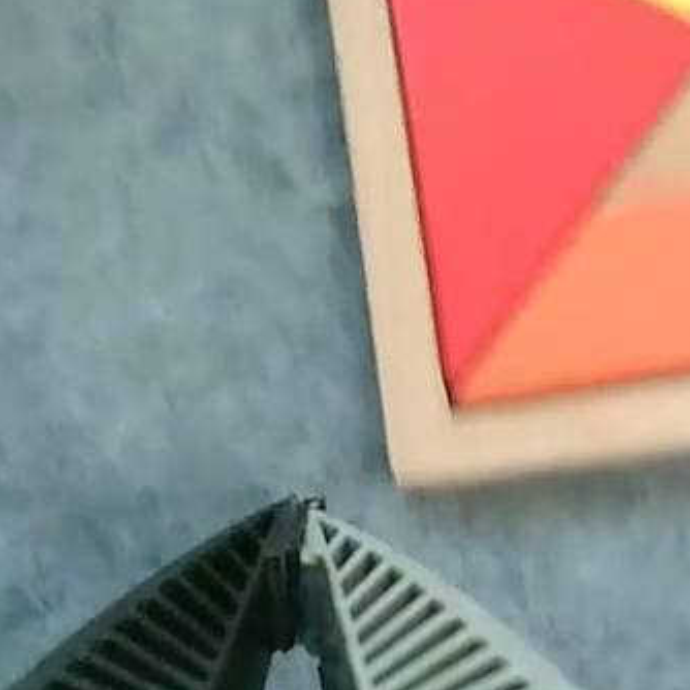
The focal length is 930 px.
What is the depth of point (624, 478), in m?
0.141
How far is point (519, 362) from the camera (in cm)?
13.9
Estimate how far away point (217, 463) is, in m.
0.156
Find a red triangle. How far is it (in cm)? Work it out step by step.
Pixel: (540, 71)
Edge pixels: (410, 136), (670, 98)
Apparent span = √((670 - 410)² + (136 - 98)²) = 263 px
Actual span ≈ 4.0 cm
Depth = focal length · actual span / apparent span = 930 · 4.0 / 263 = 14.1 cm
